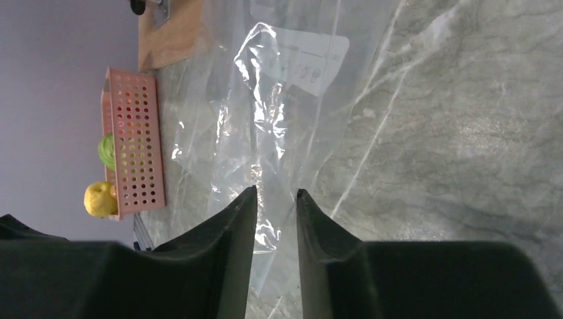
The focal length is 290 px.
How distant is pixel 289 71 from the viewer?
0.235 m

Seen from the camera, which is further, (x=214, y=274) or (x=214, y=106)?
(x=214, y=106)

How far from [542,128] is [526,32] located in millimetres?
39

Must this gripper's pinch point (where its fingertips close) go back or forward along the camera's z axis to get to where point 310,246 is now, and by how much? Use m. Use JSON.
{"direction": "back", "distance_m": 0.071}

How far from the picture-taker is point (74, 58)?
68.0 cm

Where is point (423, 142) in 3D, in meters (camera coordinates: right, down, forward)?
(0.071, -0.008, 0.148)

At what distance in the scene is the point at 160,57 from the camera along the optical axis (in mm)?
505

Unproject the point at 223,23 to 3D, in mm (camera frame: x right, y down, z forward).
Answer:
(-72, -153, 325)

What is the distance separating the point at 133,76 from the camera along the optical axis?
55.2 cm

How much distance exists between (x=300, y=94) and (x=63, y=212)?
81.7cm

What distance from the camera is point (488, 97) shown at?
124 mm

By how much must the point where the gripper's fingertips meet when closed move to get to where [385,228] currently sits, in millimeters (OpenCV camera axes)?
(64, 23, 19)

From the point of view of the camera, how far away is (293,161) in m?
0.235

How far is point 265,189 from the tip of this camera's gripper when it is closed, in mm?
123

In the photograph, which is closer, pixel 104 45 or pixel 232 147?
pixel 232 147

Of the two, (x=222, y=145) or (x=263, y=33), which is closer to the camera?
(x=263, y=33)

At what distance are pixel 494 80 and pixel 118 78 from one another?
0.592 metres

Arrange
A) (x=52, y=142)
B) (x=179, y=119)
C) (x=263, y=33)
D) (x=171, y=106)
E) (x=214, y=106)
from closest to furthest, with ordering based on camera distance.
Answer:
(x=263, y=33), (x=214, y=106), (x=179, y=119), (x=171, y=106), (x=52, y=142)

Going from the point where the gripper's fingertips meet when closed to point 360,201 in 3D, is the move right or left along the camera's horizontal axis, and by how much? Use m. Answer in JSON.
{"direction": "right", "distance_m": 0.052}

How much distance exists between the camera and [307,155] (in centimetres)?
22.2

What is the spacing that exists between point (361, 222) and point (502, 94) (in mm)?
101

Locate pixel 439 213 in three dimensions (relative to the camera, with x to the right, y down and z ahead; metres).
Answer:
(0.076, 0.028, 0.143)

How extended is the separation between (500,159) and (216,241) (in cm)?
12.0

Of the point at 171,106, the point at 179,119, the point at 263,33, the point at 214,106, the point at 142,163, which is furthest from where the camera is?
the point at 142,163

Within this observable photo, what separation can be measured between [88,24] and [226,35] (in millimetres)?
570

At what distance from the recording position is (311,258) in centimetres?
7.1

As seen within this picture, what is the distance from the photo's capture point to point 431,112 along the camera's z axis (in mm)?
144
